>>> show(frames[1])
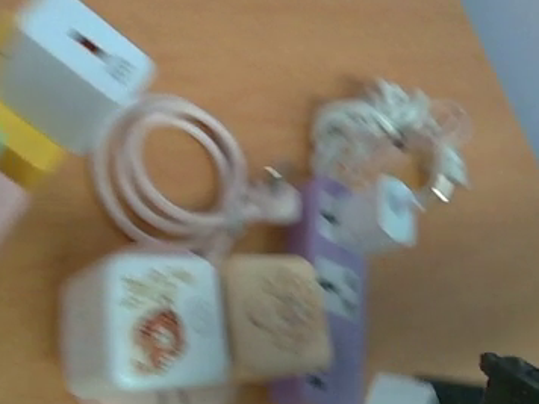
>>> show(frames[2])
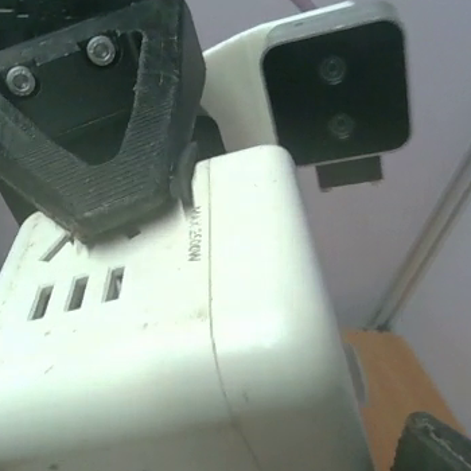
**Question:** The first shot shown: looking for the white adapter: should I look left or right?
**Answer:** Left

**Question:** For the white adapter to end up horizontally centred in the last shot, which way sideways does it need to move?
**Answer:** Right

